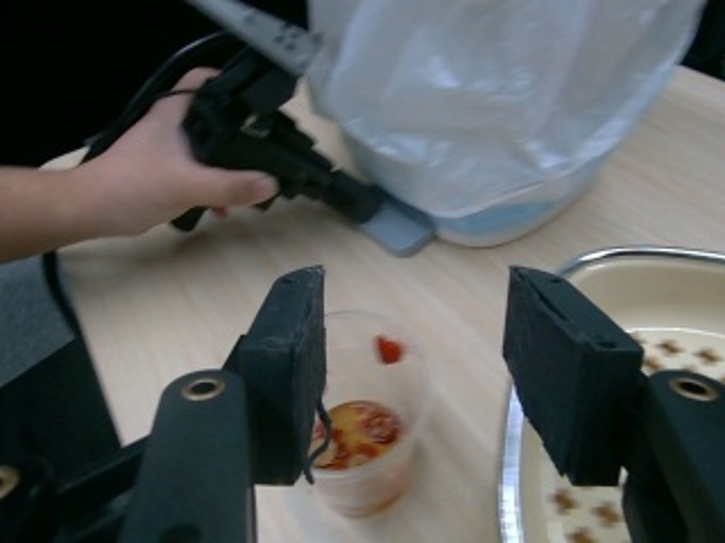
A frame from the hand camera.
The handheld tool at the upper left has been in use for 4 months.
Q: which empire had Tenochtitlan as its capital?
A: The Aztec Empire
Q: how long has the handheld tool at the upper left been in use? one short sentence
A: It has been in use for 4 months.
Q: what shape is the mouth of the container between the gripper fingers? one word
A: Round
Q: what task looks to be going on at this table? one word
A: Cleaning
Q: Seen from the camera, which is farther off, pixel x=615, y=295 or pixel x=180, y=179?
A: Pixel x=180, y=179.
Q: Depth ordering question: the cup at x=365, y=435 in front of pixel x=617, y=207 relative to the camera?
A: Yes.
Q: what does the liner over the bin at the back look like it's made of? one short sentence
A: It looks like thin, translucent plastic.
